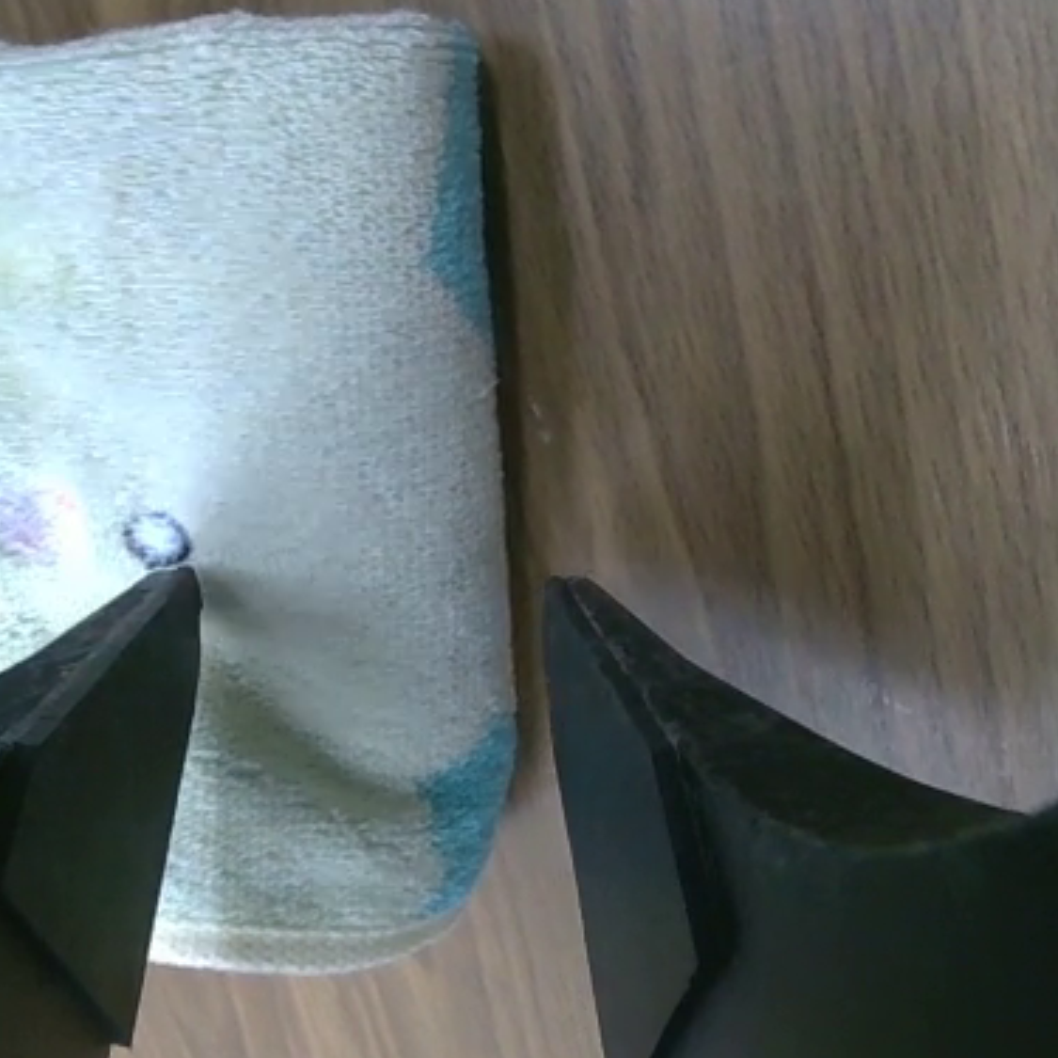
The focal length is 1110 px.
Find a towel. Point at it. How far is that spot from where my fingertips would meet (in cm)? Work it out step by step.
Where the fingertips would meet: pixel (368, 593), depth ≈ 14.9 cm
Towel: pixel (193, 246), depth ≈ 13.8 cm
Forward = object depth − fingertip depth = 13.8 − 14.9 = -1.1 cm
Right of the fingertips ≈ -2.2 cm
Down from the fingertips ≈ -4.5 cm
Distance = √(forward² + right² + down²) = √((-1.1)² + (-2.2)² + (-4.5)²) = 5.1 cm
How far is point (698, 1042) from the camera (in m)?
0.075
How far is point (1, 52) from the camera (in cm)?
13.8
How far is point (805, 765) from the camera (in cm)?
8.2
